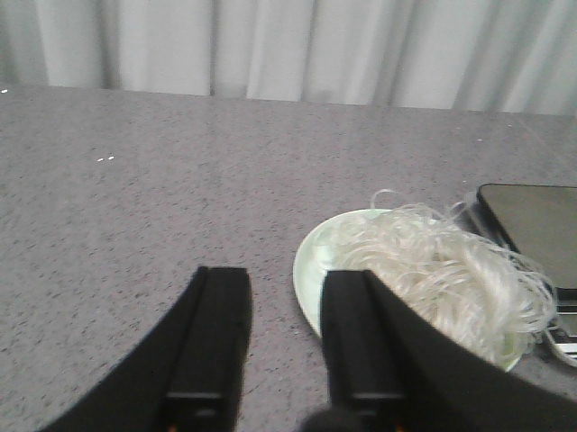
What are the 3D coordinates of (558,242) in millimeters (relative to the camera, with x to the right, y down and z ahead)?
(234, 40, 387)

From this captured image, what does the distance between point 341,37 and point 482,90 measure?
25.3 centimetres

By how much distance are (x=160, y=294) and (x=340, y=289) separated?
0.269 m

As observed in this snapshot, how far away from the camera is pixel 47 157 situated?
1.569 ft

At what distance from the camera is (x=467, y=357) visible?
74 millimetres

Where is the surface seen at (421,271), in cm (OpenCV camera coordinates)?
(9.2, 5.2, 30.7)

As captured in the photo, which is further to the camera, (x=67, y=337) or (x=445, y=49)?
(x=445, y=49)

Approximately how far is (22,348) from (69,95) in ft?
1.323

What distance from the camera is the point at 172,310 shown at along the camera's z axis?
0.091m

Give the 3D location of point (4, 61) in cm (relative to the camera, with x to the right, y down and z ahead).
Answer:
(-40.0, -18.9, 62.4)

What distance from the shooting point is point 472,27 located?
0.622m

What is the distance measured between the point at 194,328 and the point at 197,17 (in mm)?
570

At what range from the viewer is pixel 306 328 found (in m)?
0.332

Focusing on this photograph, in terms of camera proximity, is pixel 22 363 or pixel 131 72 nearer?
pixel 22 363

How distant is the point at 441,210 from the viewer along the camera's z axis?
471 millimetres

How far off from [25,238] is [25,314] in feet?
0.281

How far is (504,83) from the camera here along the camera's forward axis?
69.6cm

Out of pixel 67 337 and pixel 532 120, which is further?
pixel 532 120

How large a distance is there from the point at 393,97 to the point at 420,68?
0.059 m

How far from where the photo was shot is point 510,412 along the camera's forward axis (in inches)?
2.44

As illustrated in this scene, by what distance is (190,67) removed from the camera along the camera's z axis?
622 mm

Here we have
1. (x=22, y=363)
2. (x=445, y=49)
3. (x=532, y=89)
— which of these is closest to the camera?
(x=22, y=363)

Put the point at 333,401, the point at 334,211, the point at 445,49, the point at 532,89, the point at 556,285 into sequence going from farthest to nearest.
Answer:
the point at 532,89 > the point at 445,49 > the point at 334,211 > the point at 556,285 > the point at 333,401
